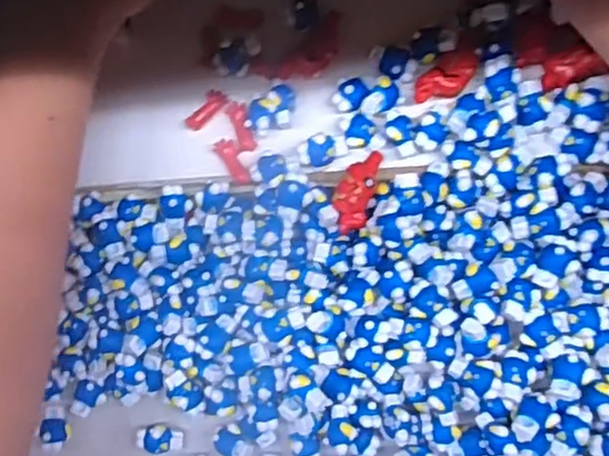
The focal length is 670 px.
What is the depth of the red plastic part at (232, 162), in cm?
30.9
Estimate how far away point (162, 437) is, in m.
0.31
